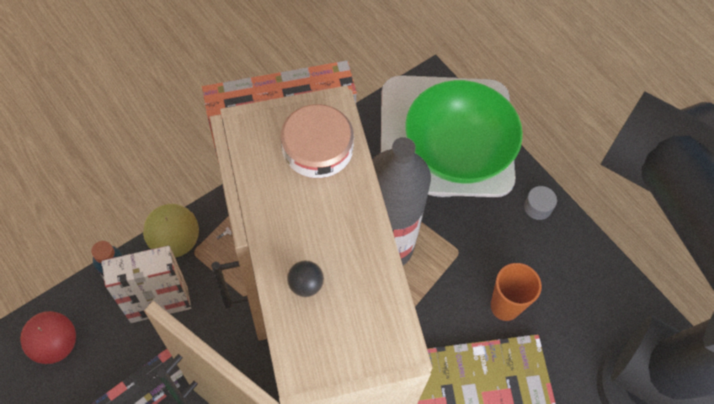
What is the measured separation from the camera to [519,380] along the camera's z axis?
1.18 meters

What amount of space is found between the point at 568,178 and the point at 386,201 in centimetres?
121.2

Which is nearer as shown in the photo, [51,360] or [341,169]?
[341,169]

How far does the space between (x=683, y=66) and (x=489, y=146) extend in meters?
1.32

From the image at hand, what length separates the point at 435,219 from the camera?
4.370 feet

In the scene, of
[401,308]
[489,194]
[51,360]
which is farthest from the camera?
[489,194]

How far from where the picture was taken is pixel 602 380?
119.0 cm

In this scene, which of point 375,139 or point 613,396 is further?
point 375,139

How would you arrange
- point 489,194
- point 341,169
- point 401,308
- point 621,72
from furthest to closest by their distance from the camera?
point 621,72 → point 489,194 → point 341,169 → point 401,308

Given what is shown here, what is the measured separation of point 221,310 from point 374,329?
1.445 feet

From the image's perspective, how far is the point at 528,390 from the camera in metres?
1.18

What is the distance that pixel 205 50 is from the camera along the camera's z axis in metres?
2.31

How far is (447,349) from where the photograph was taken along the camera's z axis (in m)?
1.20

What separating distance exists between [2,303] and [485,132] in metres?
1.30

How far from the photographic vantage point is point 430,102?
1293 millimetres

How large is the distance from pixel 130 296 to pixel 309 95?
1.306 feet

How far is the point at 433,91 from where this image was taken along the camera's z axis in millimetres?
1281

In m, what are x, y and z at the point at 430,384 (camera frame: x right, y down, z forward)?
(0.107, 0.264, 1.178)

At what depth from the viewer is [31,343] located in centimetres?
115.1

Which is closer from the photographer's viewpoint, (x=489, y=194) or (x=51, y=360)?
(x=51, y=360)

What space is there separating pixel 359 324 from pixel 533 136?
4.806ft

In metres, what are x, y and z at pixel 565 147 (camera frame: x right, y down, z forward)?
(0.568, -0.148, 2.212)

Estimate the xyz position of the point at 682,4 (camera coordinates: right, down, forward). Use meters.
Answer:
(0.983, -0.596, 2.451)
